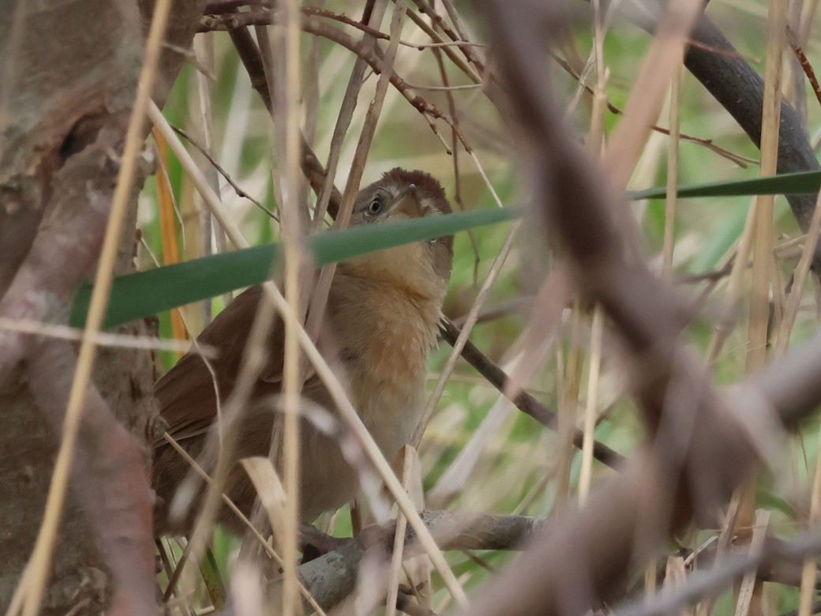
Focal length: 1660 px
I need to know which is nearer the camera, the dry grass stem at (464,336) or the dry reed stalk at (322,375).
dry reed stalk
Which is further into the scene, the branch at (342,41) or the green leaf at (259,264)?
branch
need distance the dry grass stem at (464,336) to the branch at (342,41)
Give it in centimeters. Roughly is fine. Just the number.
11
